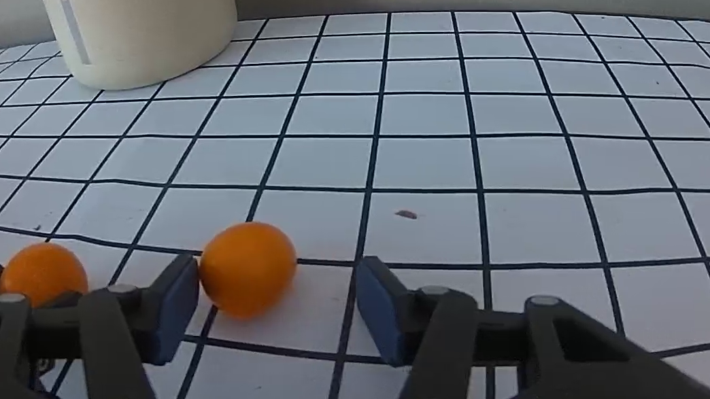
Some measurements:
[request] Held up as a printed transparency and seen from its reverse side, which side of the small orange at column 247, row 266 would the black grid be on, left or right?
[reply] left
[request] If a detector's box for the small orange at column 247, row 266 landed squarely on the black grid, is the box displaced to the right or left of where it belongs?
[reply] right
